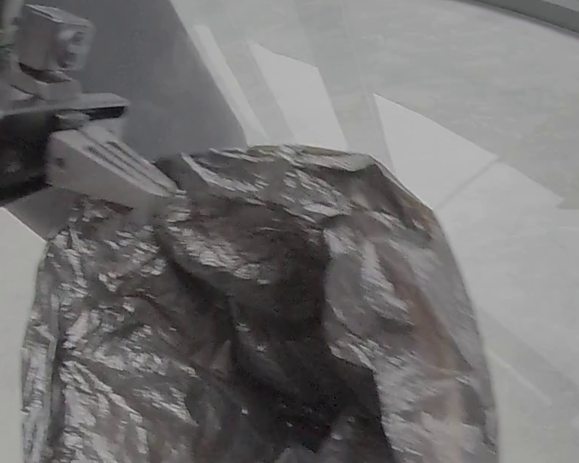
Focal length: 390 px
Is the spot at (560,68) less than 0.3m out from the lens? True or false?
false
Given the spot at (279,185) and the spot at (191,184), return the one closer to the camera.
Of the spot at (191,184) and the spot at (279,185), the one nearer the lens is the spot at (279,185).
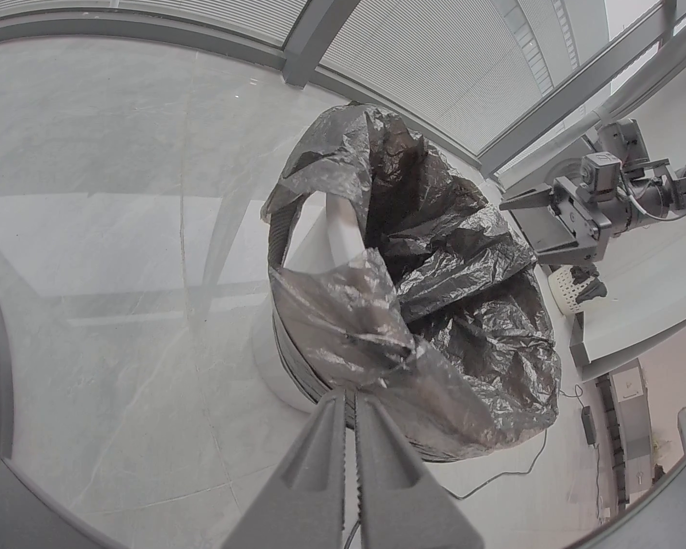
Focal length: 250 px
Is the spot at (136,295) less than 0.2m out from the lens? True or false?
false
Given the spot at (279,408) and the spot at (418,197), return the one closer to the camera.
Of the spot at (418,197) and the spot at (279,408), the one nearer the lens is the spot at (418,197).
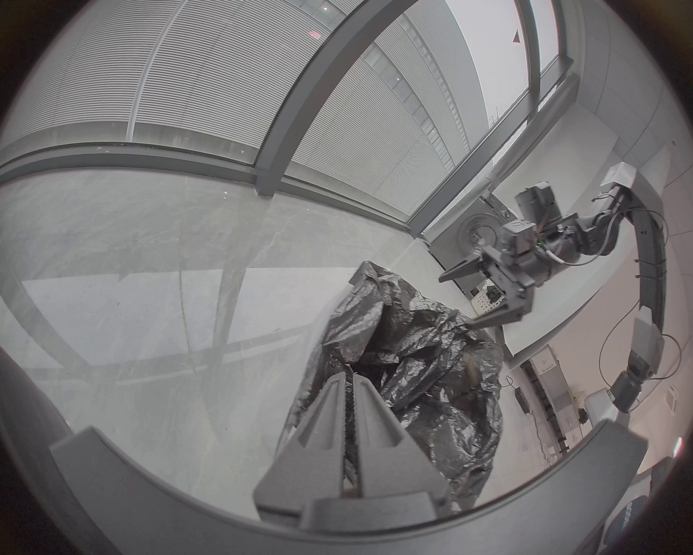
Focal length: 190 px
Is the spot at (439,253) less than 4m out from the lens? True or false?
true
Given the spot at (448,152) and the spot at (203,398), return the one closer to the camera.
Of the spot at (203,398) and the spot at (448,152), the one nearer the lens is the spot at (203,398).
